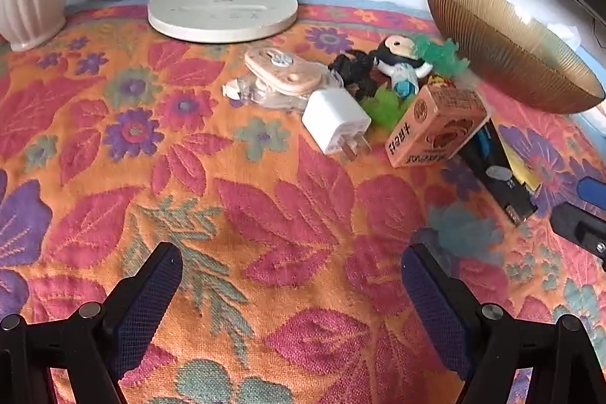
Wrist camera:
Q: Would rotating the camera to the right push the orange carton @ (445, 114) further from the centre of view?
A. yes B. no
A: B
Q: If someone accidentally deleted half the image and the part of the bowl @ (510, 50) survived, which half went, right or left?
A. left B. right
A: A
